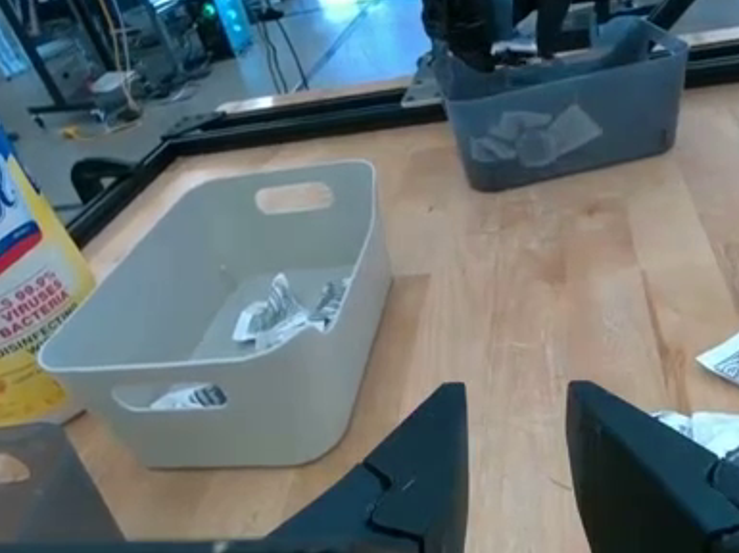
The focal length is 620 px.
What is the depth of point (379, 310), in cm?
39.6
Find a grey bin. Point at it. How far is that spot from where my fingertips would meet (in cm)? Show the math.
Where the fingertips would meet: pixel (512, 402), depth ≈ 11.0 cm
Grey bin: pixel (574, 114), depth ≈ 48.6 cm
Ahead = object depth - fingertip depth = 48.6 - 11.0 = 37.6 cm
Right of the fingertips ≈ 8.4 cm
Down from the fingertips ≈ -16.0 cm
Straight-line distance = √(ahead² + right² + down²) = √(37.6² + 8.4² + (-16.0)²) = 41.7 cm
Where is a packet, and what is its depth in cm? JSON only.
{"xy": [738, 361], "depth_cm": 31.2}
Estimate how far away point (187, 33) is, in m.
4.41
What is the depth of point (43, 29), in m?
4.02
